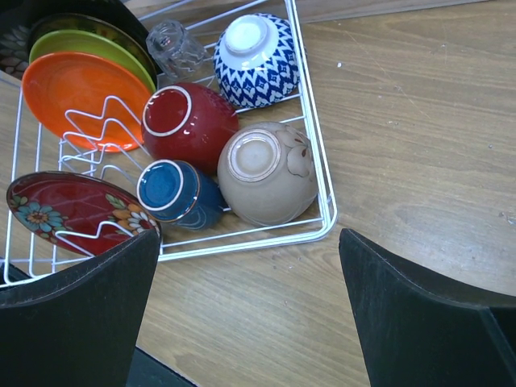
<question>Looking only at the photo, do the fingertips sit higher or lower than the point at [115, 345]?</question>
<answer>higher</answer>
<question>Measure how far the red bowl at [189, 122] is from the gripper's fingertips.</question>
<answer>8.3 inches</answer>
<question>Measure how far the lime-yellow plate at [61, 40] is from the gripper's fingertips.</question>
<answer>13.5 inches</answer>
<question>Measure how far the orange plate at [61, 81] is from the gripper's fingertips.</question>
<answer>13.5 inches</answer>
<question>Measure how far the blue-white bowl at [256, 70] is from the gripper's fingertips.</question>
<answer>9.7 inches</answer>
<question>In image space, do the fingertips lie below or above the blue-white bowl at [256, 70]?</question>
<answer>below</answer>
